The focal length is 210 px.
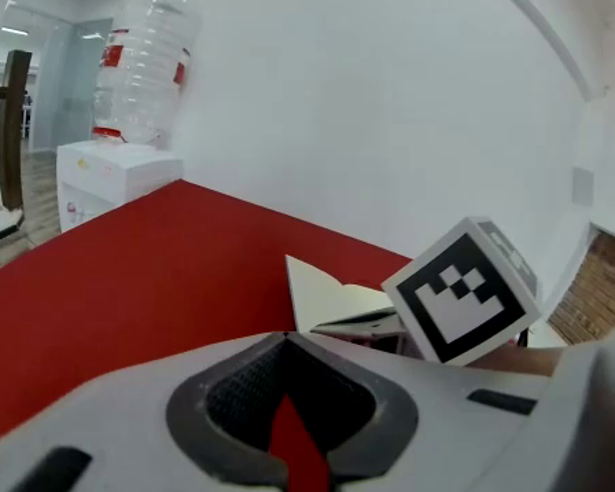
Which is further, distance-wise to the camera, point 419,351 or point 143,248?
point 143,248

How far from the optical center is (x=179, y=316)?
22.7 cm

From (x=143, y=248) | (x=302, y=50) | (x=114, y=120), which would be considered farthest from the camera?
(x=302, y=50)

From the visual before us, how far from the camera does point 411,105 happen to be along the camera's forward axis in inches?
23.28

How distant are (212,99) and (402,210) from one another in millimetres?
784

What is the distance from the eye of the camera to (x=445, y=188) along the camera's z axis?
723 mm

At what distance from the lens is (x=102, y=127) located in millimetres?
347

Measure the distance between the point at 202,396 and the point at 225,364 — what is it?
0.066ft

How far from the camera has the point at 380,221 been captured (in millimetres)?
765

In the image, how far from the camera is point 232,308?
0.917 ft

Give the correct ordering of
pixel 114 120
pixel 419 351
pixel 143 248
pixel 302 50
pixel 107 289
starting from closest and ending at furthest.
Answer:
pixel 419 351 < pixel 107 289 < pixel 143 248 < pixel 114 120 < pixel 302 50

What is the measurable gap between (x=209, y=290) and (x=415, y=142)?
77.0cm

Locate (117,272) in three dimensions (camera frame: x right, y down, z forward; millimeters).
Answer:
(-270, 43, 226)

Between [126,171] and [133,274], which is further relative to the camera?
[126,171]

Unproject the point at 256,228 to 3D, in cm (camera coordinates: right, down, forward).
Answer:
(-13.6, -4.5, 53.3)

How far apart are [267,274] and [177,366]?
0.319 meters

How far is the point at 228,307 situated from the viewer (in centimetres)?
27.9

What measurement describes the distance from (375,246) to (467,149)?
0.532m

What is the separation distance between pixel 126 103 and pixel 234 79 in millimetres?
339

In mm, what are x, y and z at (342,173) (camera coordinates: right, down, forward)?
(123, -245, 682)

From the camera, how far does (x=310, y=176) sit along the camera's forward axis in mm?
680

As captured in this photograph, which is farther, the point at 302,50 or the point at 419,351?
the point at 302,50

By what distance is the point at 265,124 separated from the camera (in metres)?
0.596
